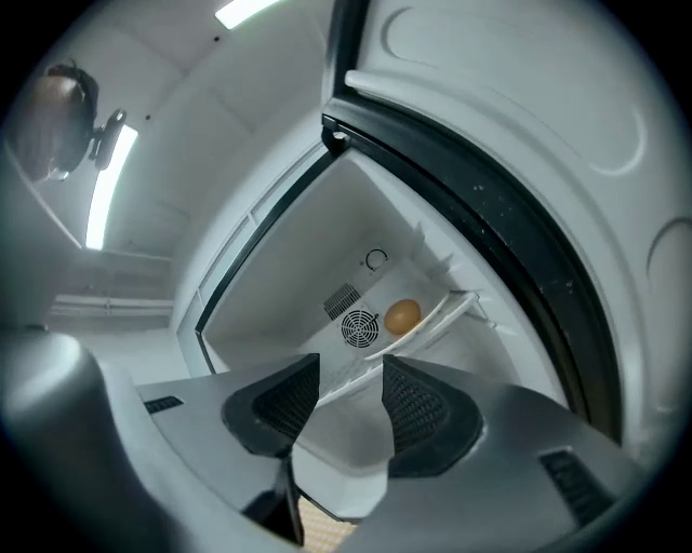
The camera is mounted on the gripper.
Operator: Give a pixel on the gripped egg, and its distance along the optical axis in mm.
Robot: I can't spot any gripped egg.
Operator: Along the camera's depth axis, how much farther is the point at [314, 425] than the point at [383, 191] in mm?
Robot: 104 mm
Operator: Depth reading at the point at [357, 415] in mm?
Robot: 319 mm
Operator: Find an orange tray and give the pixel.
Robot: I don't see an orange tray.
